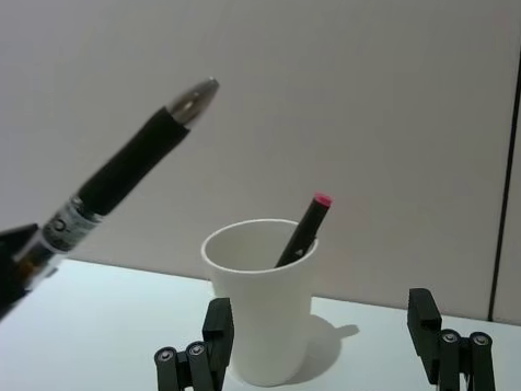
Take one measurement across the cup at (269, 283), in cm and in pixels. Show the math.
Physical size: about 13.1 cm
Edges: (252, 220), (294, 375)
Size in the image = sqrt((294 - 252)^2 + (375 - 220)^2) = 161 px
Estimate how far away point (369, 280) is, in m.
0.429
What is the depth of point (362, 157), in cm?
39.0
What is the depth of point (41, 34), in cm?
44.3
